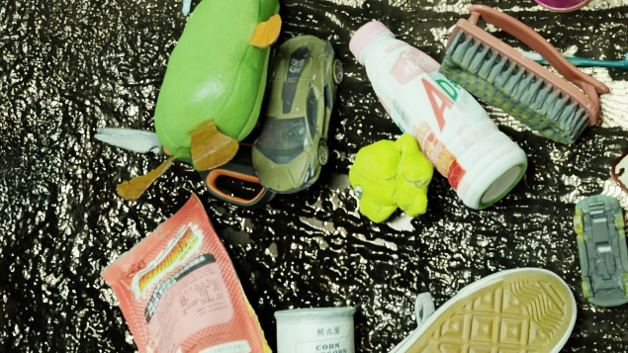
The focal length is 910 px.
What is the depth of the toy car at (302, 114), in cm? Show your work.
Edges: (319, 38), (280, 193)
Real size across the view ≈ 14.9 cm
Size in pixels = √((319 - 280)² + (193 - 38)²) = 160 px
Distance = focal length · real size / size in pixels = 910 · 14.9 / 160 = 84.7 cm
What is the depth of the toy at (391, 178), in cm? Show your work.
Edges: (384, 139), (384, 221)
Real size across the view ≈ 7.3 cm
Size in pixels = 221 - 139 = 82 px
Distance = focal length · real size / size in pixels = 910 · 7.3 / 82 = 81.0 cm
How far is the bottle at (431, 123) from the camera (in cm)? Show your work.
Edges: (358, 28), (508, 193)
Real size across the view ≈ 19.8 cm
Size in pixels = √((508 - 358)² + (193 - 28)²) = 223 px
Distance = focal length · real size / size in pixels = 910 · 19.8 / 223 = 80.8 cm
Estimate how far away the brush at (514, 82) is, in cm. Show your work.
Edges: (452, 29), (599, 118)
Real size across the view ≈ 14.8 cm
Size in pixels = √((599 - 452)² + (118 - 29)²) = 172 px
Distance = focal length · real size / size in pixels = 910 · 14.8 / 172 = 78.3 cm
